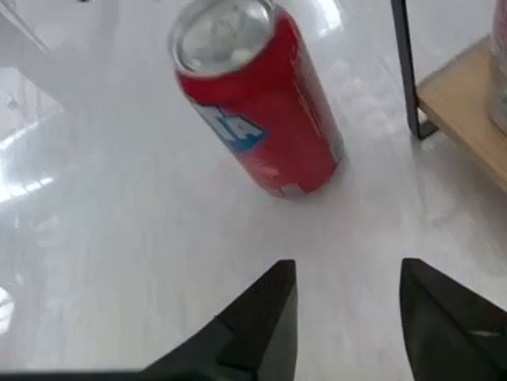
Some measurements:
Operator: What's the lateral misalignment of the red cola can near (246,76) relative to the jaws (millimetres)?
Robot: left 35 millimeters
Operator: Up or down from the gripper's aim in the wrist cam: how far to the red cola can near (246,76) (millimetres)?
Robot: up 40 millimeters
